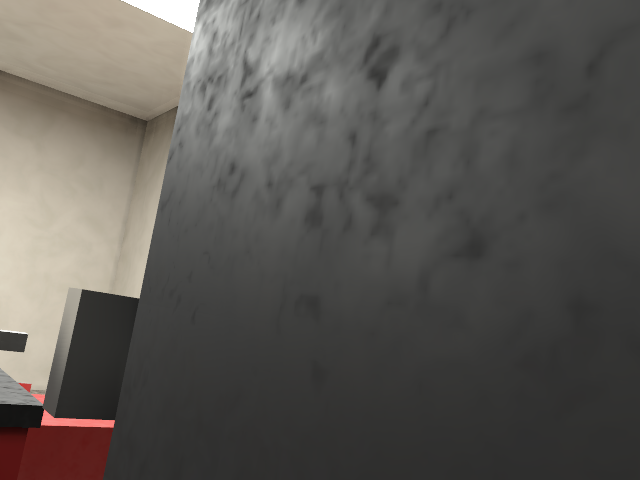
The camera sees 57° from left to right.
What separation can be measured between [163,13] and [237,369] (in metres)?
4.386

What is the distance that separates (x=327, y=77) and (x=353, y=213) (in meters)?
0.119

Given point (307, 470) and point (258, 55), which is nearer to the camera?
point (307, 470)

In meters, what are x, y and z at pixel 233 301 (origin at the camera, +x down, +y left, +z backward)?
(0.049, 0.069, -0.474)

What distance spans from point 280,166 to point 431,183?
164mm

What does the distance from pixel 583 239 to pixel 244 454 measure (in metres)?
0.276

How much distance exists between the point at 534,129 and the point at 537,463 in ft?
0.490

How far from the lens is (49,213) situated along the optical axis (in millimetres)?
6607

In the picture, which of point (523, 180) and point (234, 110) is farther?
point (234, 110)

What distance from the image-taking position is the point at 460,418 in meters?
0.279

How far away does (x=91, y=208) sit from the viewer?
688.1 cm

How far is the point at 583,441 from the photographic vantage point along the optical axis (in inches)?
9.11

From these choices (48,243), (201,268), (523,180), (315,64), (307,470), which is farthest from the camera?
(48,243)

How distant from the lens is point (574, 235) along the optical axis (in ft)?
0.831

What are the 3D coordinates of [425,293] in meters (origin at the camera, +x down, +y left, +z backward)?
(0.028, -0.056, -0.313)

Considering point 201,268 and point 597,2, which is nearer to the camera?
point 597,2

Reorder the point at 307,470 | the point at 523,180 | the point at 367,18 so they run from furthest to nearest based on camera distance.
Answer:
the point at 367,18
the point at 307,470
the point at 523,180

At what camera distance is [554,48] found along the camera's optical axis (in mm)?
282

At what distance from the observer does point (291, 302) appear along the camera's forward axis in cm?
40.9

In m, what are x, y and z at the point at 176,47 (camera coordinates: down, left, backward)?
(-1.662, 1.239, -5.131)

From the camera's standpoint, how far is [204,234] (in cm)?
54.3

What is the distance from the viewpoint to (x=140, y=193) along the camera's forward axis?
6.948 meters

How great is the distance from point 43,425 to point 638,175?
8.628 ft
